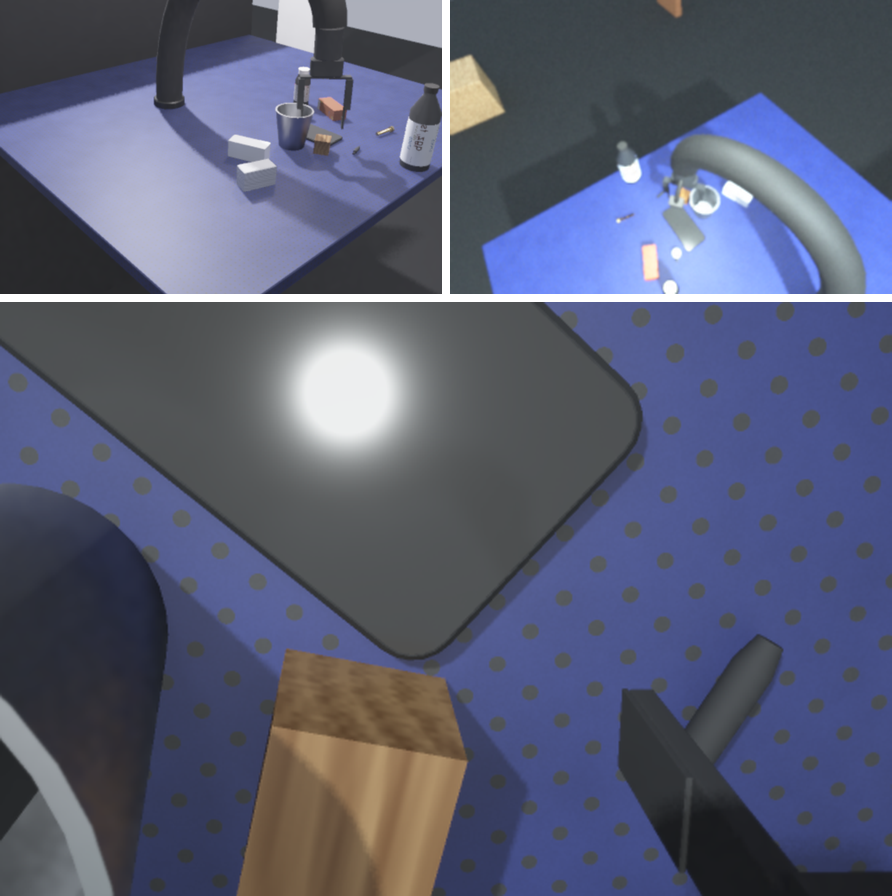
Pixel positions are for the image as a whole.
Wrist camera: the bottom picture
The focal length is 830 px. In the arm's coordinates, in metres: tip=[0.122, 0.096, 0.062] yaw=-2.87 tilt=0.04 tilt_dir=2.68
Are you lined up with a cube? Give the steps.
Cube: pixel (354, 789)
Going straight down, the gripper lands at: (337, 623)
Gap right in the image ≈ 0.003 m
Gap up in the image ≈ -0.019 m
Image right, in the arm's axes = (cos(yaw), sin(yaw)) = (cos(-2.87), sin(-2.87)) = (-0.963, -0.268)
Image up, in the arm's axes = (-sin(yaw), cos(yaw)) = (0.268, -0.963)
Move = gap right * image right + gap up * image up = 0.003 * (-0.963, -0.268) + (-0.019) * (0.268, -0.963) = (-0.008, 0.017) m
Target = tip + move = (0.122, 0.096) + (-0.008, 0.017) = (0.114, 0.113) m
Length of the move = sqrt((-0.008)^2 + 0.017^2) = 0.019 m
Lined up (within 0.02 m)? 0.019 < 0.02, so yes
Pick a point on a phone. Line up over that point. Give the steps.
Phone: pixel (285, 356)
Going straight down, the gripper lands at: (337, 623)
Gap right in the image ≈ -0.009 m
Gap up in the image ≈ 0.057 m
Image right, in the arm's axes = (cos(yaw), sin(yaw)) = (cos(-2.87), sin(-2.87)) = (-0.963, -0.268)
Image up, in the arm's axes = (-sin(yaw), cos(yaw)) = (0.268, -0.963)
Move = gap right * image right + gap up * image up = -0.009 * (-0.963, -0.268) + 0.057 * (0.268, -0.963) = (0.024, -0.052) m
Target = tip + move = (0.122, 0.096) + (0.024, -0.052) = (0.146, 0.044) m
Length of the move = sqrt(0.024^2 + (-0.052)^2) = 0.057 m
Already lined up (within 0.02 m)? 0.057 >= 0.02, so no
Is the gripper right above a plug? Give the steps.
Plug: pixel (734, 695)
Going straight down, the gripper lands at: (337, 623)
Gap right in the image ≈ 0.085 m
Gap up in the image ≈ -0.015 m
Image right, in the arm's axes = (cos(yaw), sin(yaw)) = (cos(-2.87), sin(-2.87)) = (-0.963, -0.268)
Image up, in the arm's axes = (-sin(yaw), cos(yaw)) = (0.268, -0.963)
Move = gap right * image right + gap up * image up = 0.085 * (-0.963, -0.268) + (-0.015) * (0.268, -0.963) = (-0.086, -0.008) m
Target = tip + move = (0.122, 0.096) + (-0.086, -0.008) = (0.036, 0.088) m
Length of the move = sqrt((-0.086)^2 + (-0.008)^2) = 0.086 m
Lined up (within 0.02 m)? 0.086 >= 0.02, so no
